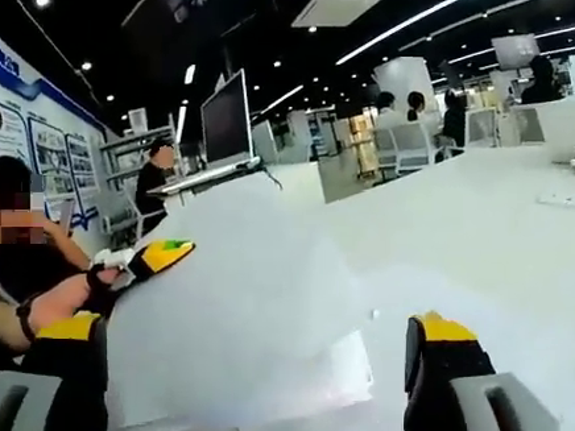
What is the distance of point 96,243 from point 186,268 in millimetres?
3494

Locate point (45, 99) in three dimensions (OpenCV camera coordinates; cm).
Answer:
(-256.2, -121.2, 192.7)

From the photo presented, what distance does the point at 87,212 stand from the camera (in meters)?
2.81

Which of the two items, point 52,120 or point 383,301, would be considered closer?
point 383,301

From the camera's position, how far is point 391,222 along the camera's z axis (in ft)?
1.41

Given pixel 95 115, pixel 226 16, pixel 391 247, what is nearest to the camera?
pixel 391 247

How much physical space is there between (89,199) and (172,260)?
12.052 feet

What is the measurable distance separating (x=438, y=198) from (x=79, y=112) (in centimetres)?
446.5

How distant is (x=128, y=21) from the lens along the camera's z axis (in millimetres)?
718

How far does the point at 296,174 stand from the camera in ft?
6.41

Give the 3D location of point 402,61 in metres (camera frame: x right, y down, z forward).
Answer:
(2.533, -3.154, 4.842)

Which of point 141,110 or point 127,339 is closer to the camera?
point 127,339

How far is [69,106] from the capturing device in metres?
2.63

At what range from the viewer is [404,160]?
2763mm

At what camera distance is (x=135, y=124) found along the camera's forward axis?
394.3 centimetres

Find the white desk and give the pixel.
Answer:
(518,270)

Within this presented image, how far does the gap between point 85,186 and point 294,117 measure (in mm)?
3973

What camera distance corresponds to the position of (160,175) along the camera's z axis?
7.396ft
